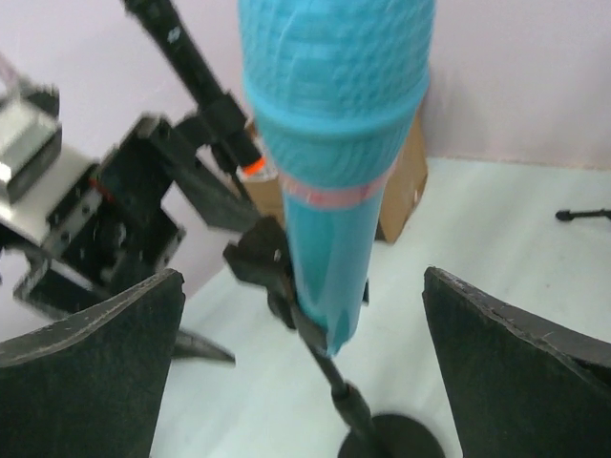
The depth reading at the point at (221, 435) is 511 millimetres.
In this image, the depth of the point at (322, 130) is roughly 93 millimetres.
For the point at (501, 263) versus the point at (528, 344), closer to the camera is the point at (528, 344).
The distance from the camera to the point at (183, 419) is 553 millimetres.
